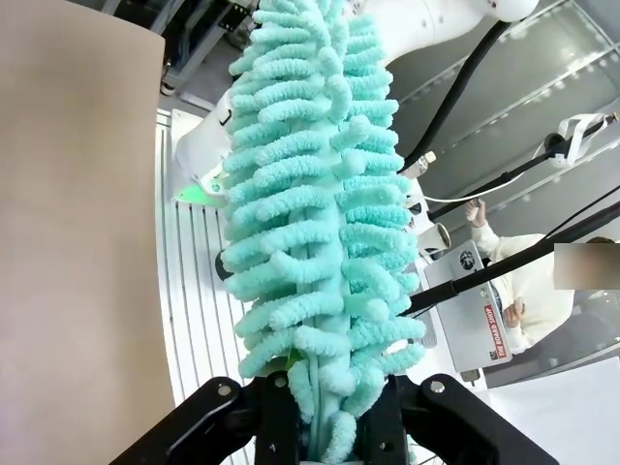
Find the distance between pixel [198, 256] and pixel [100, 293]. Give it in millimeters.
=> I get 251 mm.
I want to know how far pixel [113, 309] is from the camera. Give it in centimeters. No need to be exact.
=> It's 37 cm away.
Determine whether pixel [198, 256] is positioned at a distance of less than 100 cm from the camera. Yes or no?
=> yes
